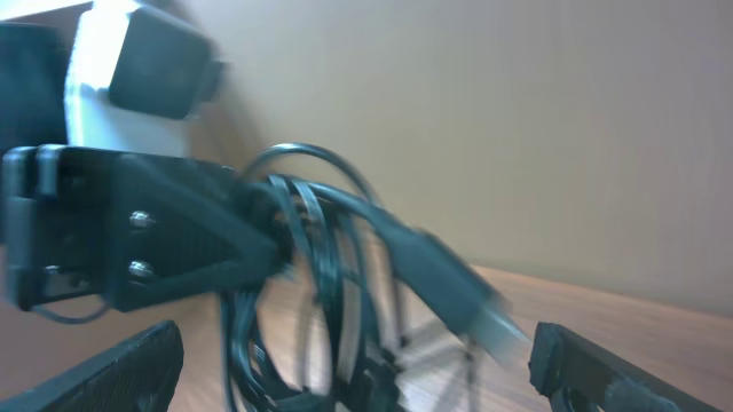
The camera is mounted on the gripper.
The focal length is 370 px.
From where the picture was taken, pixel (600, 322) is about 20.2 inches away.
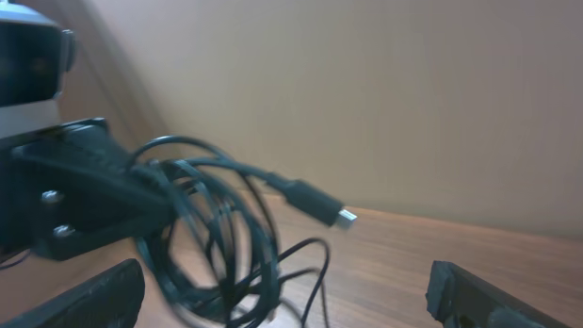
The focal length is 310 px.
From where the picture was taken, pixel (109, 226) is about 6.2 inches away.
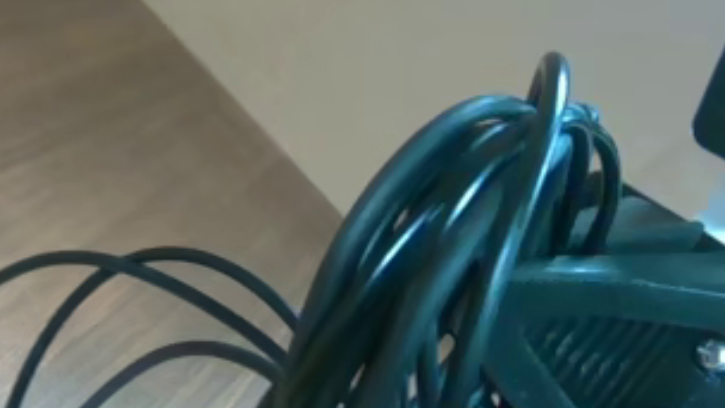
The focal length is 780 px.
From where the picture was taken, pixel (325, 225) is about 33.9 inches away.
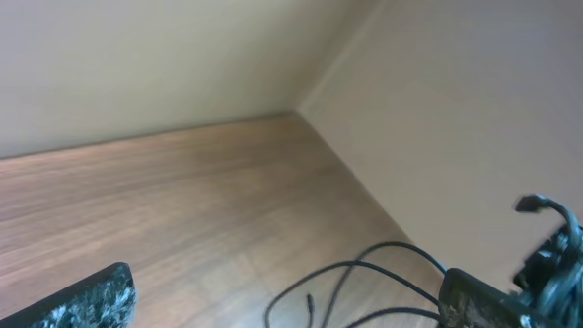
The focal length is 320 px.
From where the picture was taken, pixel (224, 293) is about 19.4 inches away.
